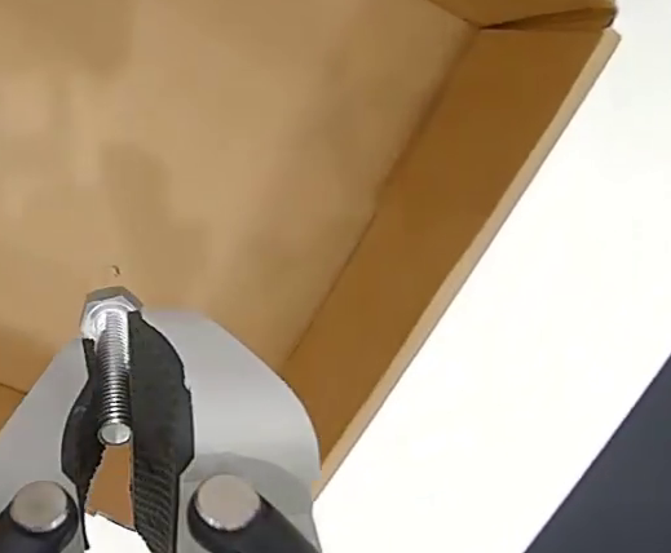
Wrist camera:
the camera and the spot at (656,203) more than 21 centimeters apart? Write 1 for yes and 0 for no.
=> 1
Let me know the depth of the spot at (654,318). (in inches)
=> About 12.7 inches from the camera.
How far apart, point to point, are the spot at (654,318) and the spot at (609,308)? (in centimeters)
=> They're about 2.6 centimeters apart.
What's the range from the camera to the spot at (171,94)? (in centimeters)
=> Estimated at 22.0 centimeters.
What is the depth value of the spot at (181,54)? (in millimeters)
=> The depth is 217 millimeters.
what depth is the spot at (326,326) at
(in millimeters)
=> The camera is 256 millimeters from the spot at (326,326).
